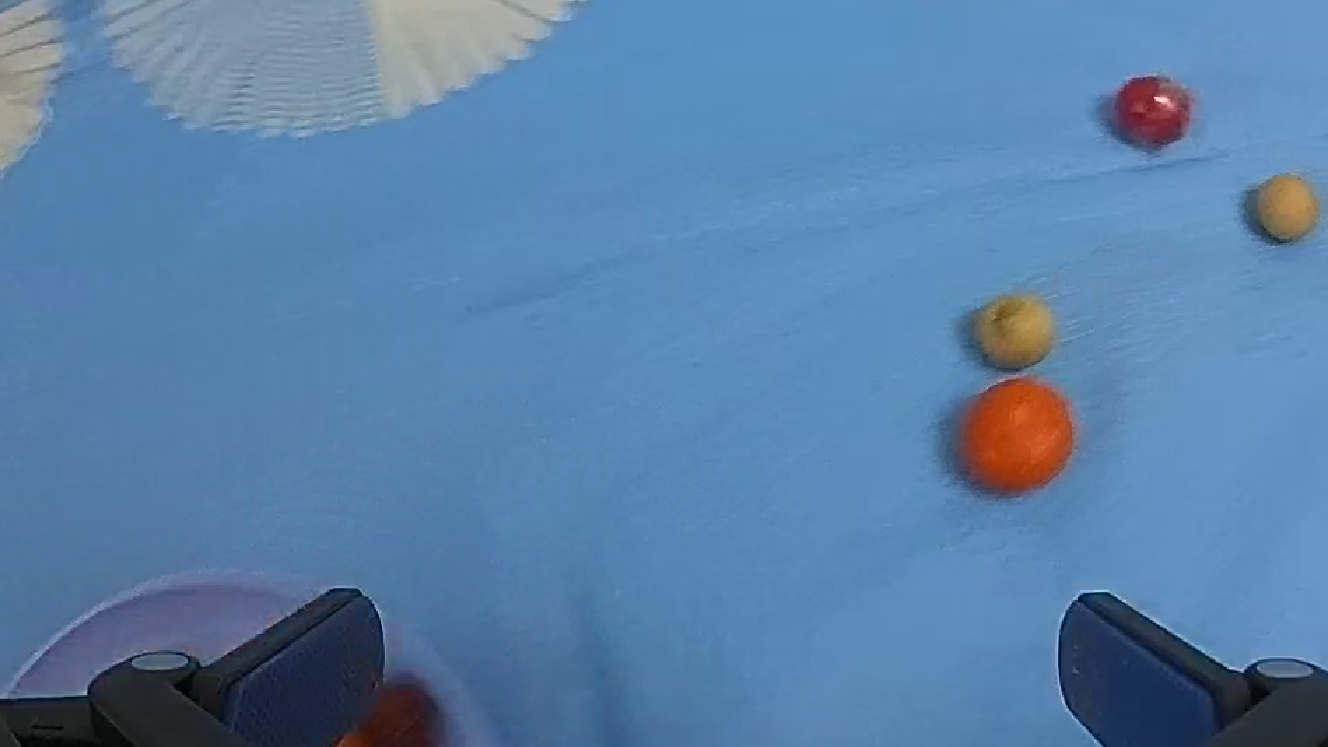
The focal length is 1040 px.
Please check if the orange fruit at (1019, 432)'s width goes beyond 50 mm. no
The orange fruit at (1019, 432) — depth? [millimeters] 323 mm
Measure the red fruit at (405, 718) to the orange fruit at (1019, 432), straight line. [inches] 8.2 in
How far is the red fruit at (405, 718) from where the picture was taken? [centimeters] 28.1 cm
